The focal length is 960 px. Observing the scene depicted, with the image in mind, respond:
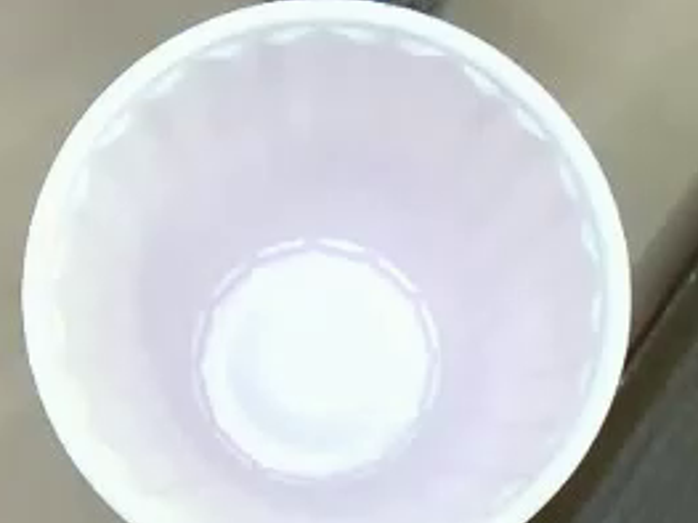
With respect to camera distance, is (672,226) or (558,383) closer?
(558,383)

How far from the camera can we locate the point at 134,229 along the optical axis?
0.17 meters

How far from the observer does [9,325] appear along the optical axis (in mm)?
250

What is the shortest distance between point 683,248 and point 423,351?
0.281 ft

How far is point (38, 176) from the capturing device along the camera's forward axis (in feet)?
0.85

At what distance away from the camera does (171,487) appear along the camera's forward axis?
0.491ft

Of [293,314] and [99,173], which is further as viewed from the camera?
[293,314]

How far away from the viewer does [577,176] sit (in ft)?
0.52

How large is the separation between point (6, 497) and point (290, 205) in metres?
0.11

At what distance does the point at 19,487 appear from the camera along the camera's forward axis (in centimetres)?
24.1

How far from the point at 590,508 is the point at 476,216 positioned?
0.10 meters

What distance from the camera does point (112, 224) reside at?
162mm

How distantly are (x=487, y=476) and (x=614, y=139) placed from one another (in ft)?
0.47

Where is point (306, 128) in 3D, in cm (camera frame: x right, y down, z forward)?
(-0.8, -2.6, 18.8)

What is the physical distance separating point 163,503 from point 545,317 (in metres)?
0.07

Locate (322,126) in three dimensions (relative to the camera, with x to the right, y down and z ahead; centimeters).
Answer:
(-0.5, -2.7, 18.9)

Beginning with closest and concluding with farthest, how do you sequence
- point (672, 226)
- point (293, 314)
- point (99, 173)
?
1. point (99, 173)
2. point (293, 314)
3. point (672, 226)

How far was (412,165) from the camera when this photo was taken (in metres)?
0.20

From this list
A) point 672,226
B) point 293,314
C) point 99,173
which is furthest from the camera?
point 672,226

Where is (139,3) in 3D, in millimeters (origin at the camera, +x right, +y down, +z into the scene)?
(-62, -76, 274)

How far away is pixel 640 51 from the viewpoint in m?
0.28

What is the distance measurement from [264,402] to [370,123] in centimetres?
8.3
